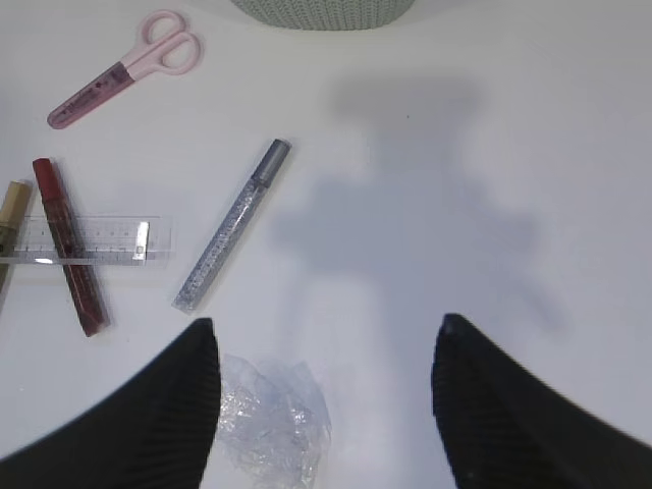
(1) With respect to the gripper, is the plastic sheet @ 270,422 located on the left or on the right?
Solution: left
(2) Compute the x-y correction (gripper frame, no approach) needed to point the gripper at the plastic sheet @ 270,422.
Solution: left: 3.1 centimetres / down: 16.7 centimetres
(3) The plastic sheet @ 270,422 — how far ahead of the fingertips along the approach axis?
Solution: 13.5 centimetres
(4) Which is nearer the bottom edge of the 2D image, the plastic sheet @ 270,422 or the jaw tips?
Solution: the plastic sheet @ 270,422
